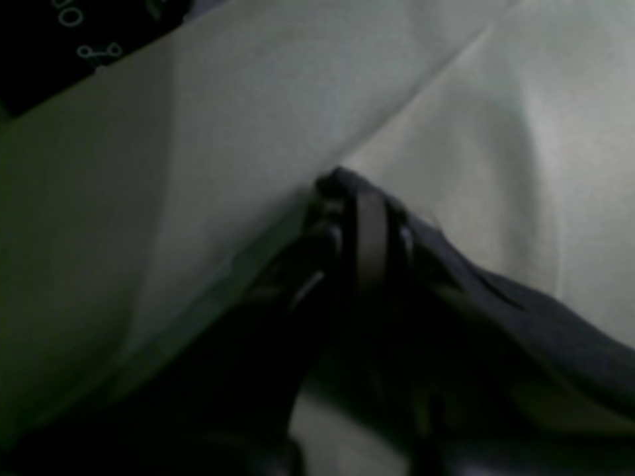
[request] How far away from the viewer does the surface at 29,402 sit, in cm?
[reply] 14.7 cm from the camera.
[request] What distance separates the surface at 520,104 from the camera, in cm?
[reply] Depth: 20.9 cm.
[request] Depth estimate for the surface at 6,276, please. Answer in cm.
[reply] The surface at 6,276 sits about 15.8 cm away.
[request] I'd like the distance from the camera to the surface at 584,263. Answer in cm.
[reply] Depth: 18.8 cm.
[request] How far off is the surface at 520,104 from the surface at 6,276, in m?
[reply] ~0.273 m
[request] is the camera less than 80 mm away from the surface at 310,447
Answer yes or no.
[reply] No.
